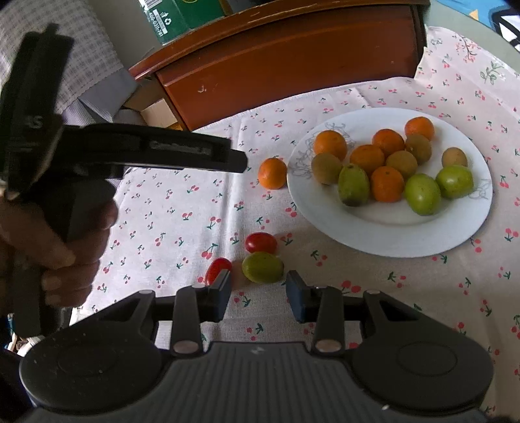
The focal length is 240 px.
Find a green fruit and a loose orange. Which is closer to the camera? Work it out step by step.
Green fruit: pixel (262, 267), depth ~ 16.7 cm
Loose orange: pixel (272, 173), depth ~ 22.6 cm
Comparison: 16.7 < 22.6
Answer: green fruit
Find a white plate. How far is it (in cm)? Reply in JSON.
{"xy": [390, 234], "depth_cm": 15.3}
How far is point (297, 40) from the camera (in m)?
0.275
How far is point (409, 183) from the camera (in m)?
0.154
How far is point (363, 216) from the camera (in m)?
0.176
